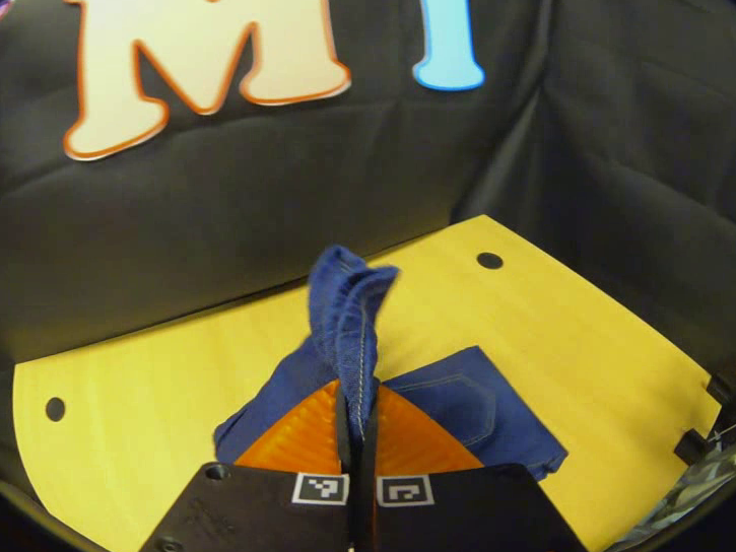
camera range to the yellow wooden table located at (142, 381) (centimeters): 36.7
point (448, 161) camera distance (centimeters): 56.6
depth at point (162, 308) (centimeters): 43.4
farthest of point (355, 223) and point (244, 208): point (355, 223)
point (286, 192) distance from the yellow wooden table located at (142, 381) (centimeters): 38.4
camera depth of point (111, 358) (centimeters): 38.5
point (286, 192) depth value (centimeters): 43.5
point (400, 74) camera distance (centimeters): 40.0
